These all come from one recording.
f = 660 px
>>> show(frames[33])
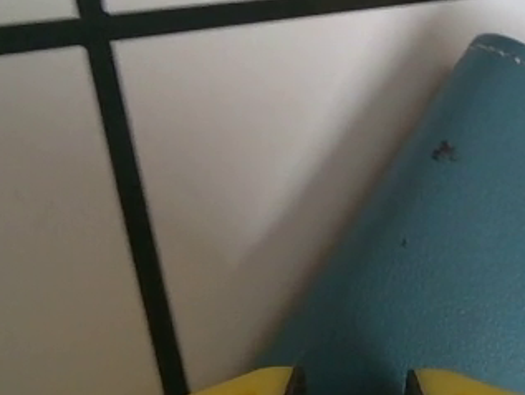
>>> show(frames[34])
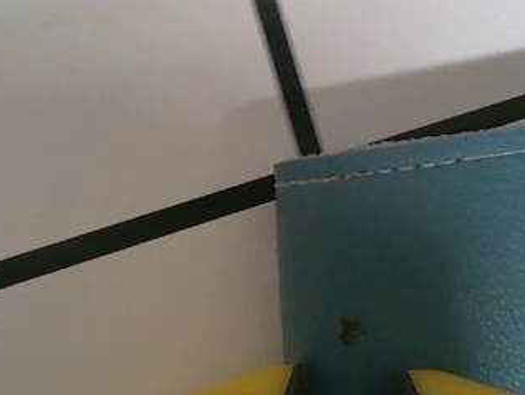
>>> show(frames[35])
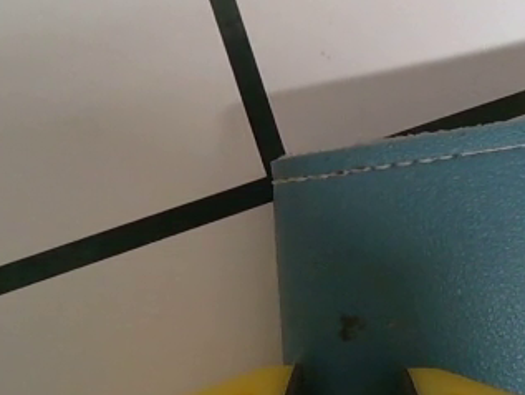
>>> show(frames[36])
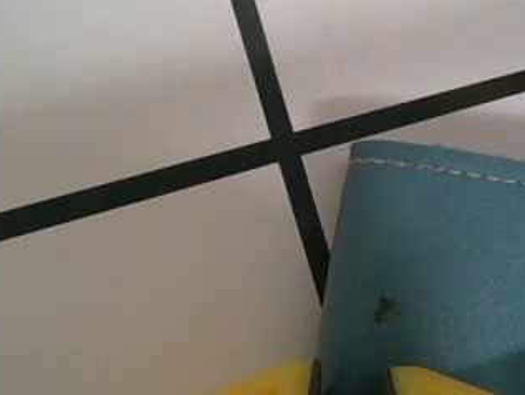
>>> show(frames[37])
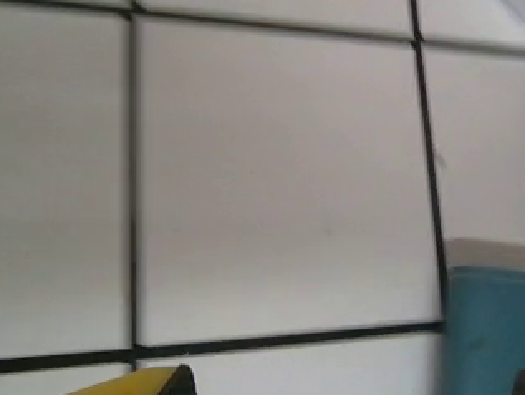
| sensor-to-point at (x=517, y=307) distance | 21 centimeters |
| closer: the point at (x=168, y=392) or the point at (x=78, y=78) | the point at (x=168, y=392) |
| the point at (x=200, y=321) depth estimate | 19 centimeters |
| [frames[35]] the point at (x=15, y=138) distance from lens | 10 centimeters |
